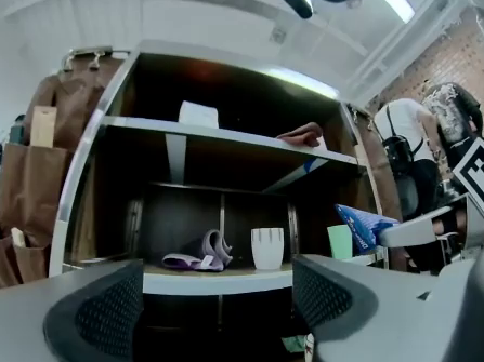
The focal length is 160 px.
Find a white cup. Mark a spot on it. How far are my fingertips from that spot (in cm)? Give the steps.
Where the fingertips would meet: at (233, 253), depth ≈ 11.0 cm
White cup: at (266, 241), depth ≈ 34.1 cm
Forward = object depth − fingertip depth = 34.1 − 11.0 = 23.1 cm
Right of the fingertips ≈ 9.0 cm
Down from the fingertips ≈ 8.7 cm
Straight-line distance = √(forward² + right² + down²) = √(23.1² + 9.0² + 8.7²) = 26.3 cm
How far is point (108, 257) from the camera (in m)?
0.35
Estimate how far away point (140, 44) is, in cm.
37.8
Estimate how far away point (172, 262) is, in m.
0.32
